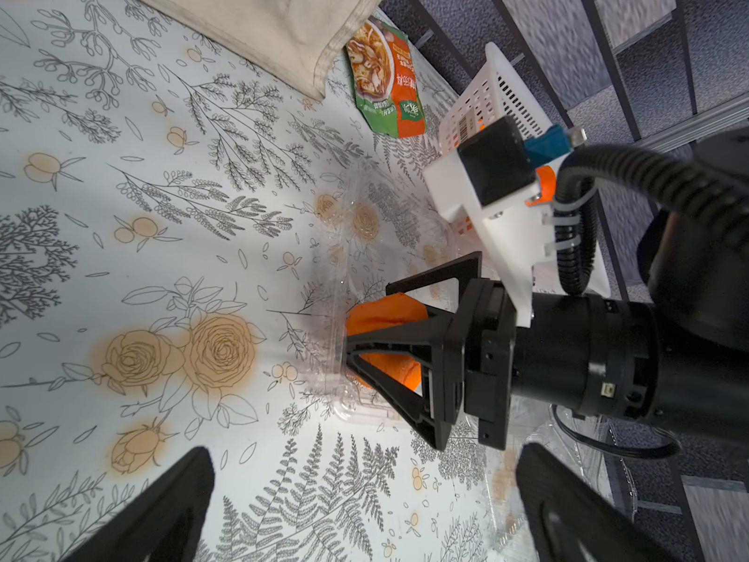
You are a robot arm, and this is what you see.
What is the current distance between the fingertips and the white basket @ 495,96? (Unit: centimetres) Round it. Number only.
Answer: 37
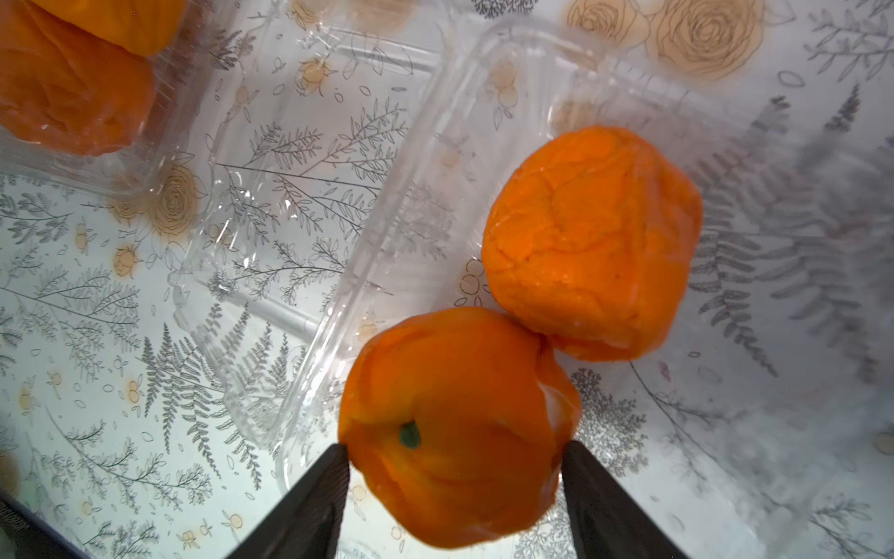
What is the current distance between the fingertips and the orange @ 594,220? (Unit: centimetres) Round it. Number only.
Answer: 8
